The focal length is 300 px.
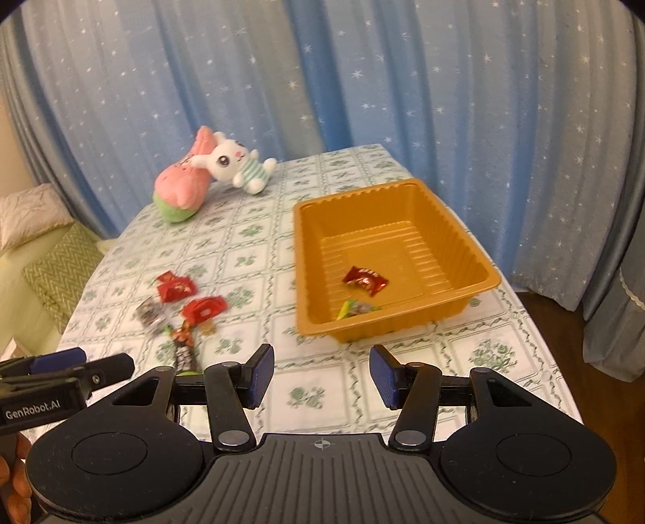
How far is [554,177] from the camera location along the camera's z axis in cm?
80.0

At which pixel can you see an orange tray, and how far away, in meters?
(355,194), 0.465 meters

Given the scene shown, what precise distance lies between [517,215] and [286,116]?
2.793 ft

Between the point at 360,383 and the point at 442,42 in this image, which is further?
the point at 442,42

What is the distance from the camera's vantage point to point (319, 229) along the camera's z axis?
1.592ft

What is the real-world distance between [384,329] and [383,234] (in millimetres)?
201

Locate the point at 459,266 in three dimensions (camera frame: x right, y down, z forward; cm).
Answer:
(16.5, -1.6, 33.7)

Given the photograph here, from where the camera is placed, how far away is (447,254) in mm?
365

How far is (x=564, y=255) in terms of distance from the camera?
0.940 metres

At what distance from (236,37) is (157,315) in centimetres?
82.2

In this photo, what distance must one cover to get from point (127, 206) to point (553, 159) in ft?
5.868

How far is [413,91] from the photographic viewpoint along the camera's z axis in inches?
28.89

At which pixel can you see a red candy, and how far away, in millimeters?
(365,280), 380 millimeters

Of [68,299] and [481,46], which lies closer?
[481,46]

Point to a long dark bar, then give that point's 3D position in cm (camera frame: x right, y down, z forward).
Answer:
[184,347], at (-17.6, 8.7, 35.2)

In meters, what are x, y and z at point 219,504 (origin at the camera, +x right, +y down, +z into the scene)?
(-0.017, 0.037, 0.038)

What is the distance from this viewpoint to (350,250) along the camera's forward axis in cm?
45.8

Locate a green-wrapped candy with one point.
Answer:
[357,308]

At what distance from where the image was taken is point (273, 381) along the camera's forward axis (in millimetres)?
315

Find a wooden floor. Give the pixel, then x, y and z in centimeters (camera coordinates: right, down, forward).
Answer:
(540, 306), at (100.0, 12.7, 111.2)

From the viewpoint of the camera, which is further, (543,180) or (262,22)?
(543,180)

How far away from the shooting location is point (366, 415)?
0.873 ft

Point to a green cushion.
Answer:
(57, 274)
